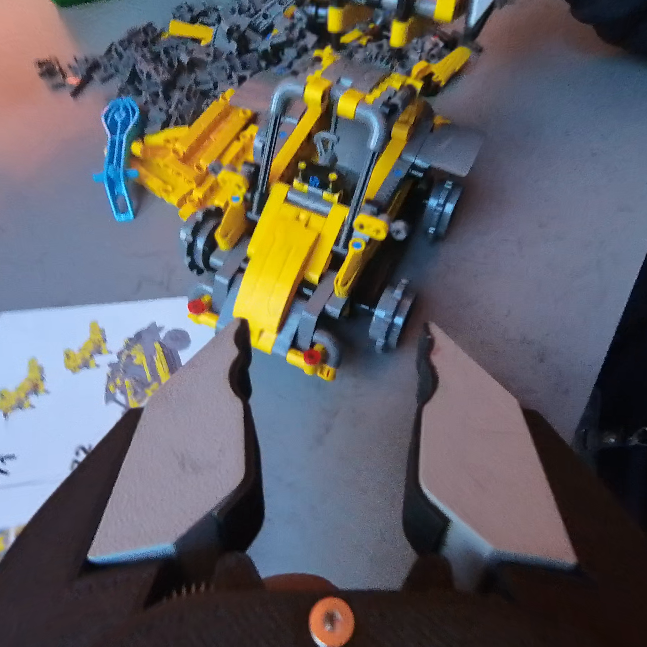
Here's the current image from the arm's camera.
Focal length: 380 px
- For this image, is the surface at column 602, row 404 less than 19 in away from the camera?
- Yes
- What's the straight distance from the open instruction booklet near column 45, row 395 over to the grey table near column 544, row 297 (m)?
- Roughly 0.283 m
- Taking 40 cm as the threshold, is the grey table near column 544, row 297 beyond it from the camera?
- No
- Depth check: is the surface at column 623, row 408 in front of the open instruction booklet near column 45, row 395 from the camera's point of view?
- No
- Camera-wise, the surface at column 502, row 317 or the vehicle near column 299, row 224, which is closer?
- The vehicle near column 299, row 224
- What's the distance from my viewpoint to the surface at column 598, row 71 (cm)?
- Roughly 31.5 cm
